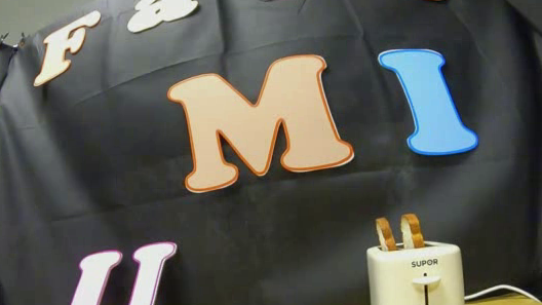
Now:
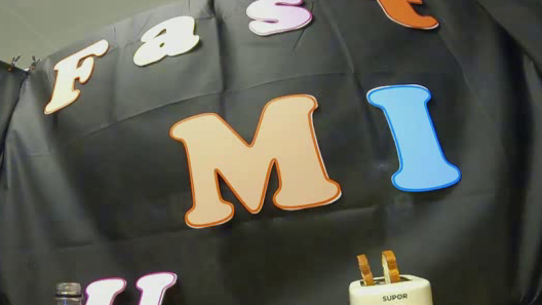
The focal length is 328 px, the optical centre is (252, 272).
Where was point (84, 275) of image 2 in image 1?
[78, 249]
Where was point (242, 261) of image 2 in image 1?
[248, 228]
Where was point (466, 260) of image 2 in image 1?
[486, 228]
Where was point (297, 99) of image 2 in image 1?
[304, 59]
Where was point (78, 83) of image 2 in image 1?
[69, 54]
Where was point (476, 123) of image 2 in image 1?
[492, 91]
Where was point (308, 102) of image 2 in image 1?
[316, 62]
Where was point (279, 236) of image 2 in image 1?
[288, 201]
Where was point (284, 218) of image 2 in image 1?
[293, 181]
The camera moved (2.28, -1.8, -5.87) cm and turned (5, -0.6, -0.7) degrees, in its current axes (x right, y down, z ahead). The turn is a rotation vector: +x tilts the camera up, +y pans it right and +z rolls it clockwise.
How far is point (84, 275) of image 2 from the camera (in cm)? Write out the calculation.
Match in image 1: (78, 249)
Lens distortion: too large to triangulate
Depth by eye ≈ 93.7 cm
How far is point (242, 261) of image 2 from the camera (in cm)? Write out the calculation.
Match in image 1: (248, 228)
Lens distortion: too large to triangulate
Depth by eye ≈ 82.3 cm
